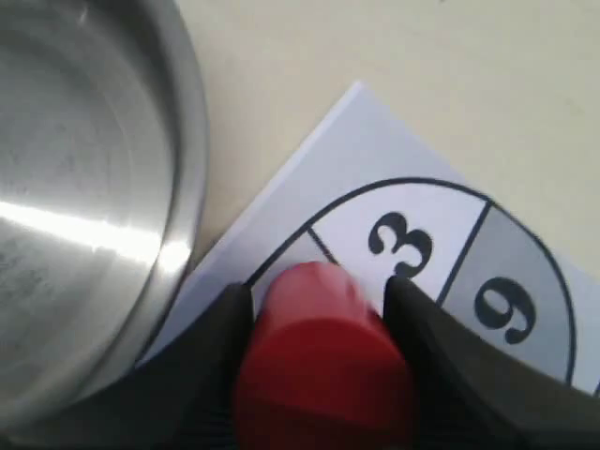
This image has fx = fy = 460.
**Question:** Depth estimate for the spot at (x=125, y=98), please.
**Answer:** Its depth is about 155mm.

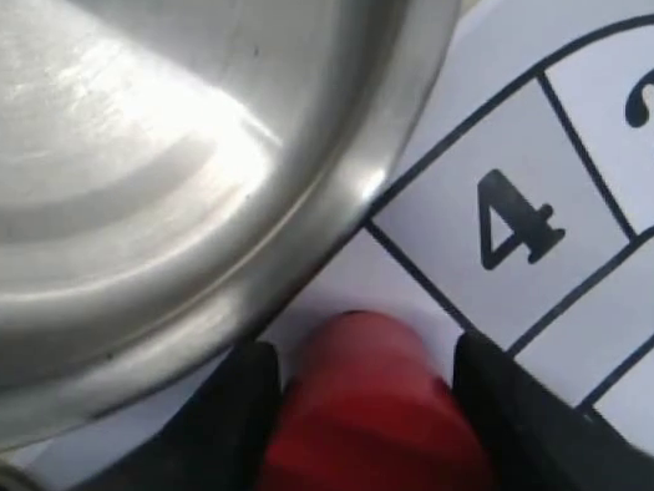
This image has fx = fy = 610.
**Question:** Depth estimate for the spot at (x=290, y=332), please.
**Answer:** Its depth is about 137mm.

